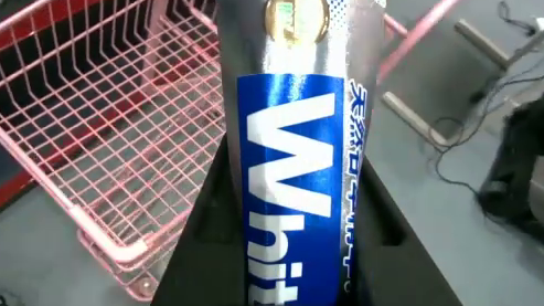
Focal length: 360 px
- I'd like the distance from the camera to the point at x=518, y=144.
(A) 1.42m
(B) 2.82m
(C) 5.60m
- (A) 1.42m
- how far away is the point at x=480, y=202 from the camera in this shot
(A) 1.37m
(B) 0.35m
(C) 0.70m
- (A) 1.37m
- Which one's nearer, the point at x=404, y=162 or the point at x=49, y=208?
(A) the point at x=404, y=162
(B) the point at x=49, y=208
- (B) the point at x=49, y=208
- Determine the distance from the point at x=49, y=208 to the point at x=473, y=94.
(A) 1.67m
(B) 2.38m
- (A) 1.67m
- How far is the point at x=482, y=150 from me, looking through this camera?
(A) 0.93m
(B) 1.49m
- (B) 1.49m
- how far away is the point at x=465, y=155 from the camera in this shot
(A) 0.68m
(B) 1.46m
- (B) 1.46m
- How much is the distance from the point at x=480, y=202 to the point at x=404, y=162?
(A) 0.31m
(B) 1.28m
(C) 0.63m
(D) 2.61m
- (A) 0.31m
